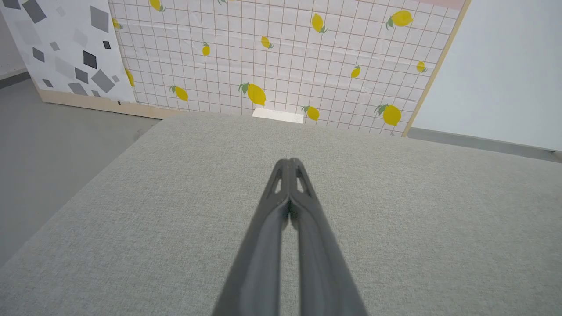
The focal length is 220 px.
[INFO] estimated depth of the spot at <231, 131>: 40.1 cm.
[INFO] the spot at <73, 69> z-depth: 95.5 cm.
[INFO] further back: the spot at <407, 159> or the spot at <399, 292>: The spot at <407, 159>.
[INFO] camera-to-spot at <360, 64> distance: 82.3 cm.
[INFO] the spot at <66, 122> distance to camera: 100.9 cm.
[INFO] the spot at <235, 201> distance from viewpoint: 26.5 cm.
[INFO] line length the spot at <231, 131> to the spot at <66, 122>: 113.0 cm.
